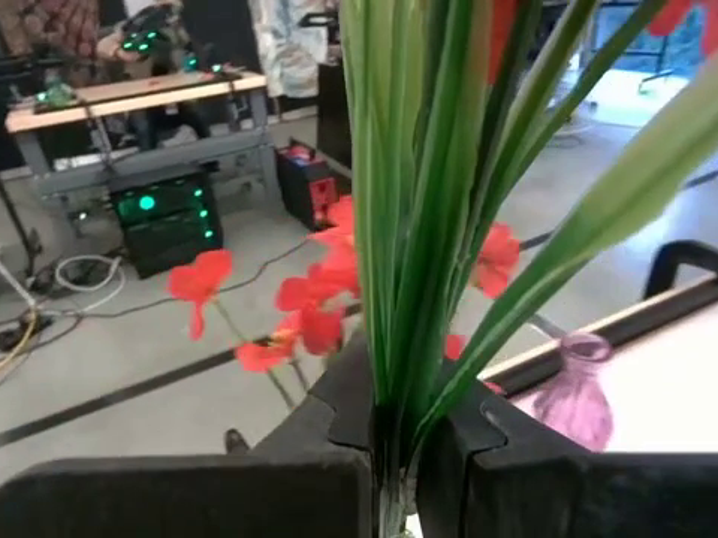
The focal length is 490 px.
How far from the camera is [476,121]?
0.070 metres

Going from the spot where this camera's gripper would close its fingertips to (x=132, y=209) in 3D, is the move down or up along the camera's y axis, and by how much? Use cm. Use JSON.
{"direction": "up", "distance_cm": 31.2}

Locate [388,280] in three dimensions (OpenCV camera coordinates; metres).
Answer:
(0.005, 0.002, 0.081)

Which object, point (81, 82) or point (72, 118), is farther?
point (81, 82)

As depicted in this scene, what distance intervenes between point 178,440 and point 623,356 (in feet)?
4.603

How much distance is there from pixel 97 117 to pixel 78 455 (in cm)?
159.3

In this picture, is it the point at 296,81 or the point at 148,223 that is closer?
the point at 148,223

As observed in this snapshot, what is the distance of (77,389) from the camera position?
69.61 inches

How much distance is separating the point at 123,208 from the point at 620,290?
231.8 centimetres

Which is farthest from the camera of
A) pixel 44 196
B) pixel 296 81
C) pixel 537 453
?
pixel 296 81

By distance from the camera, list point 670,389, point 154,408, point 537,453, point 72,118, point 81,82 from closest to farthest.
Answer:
point 537,453 < point 670,389 < point 154,408 < point 72,118 < point 81,82

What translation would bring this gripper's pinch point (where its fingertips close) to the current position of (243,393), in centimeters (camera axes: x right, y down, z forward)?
(-41.6, 42.0, 158.0)

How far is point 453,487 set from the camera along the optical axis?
0.208 ft

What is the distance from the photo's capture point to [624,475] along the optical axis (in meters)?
0.035

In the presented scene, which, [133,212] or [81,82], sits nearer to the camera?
[133,212]

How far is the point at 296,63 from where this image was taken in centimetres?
398.6

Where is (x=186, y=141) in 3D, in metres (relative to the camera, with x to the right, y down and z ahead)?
(-0.950, -0.703, 2.634)

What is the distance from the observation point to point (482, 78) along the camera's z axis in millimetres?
69

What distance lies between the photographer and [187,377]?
1790 mm

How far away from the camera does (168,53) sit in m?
2.799

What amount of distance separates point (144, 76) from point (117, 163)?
2.275 feet

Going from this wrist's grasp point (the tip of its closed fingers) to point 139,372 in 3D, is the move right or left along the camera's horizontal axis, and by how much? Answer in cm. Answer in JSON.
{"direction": "left", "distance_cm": 84.9}

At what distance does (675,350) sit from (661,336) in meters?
0.024

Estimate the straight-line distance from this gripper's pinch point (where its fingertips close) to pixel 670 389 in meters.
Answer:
0.478

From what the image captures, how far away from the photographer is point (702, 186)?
2909mm

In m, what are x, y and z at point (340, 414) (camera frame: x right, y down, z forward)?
(-0.003, 0.020, 0.068)

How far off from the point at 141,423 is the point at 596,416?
5.198ft
